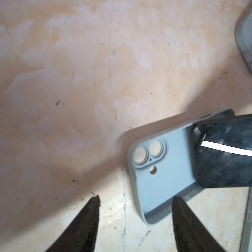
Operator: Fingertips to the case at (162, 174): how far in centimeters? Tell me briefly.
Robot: 5.4 cm away.
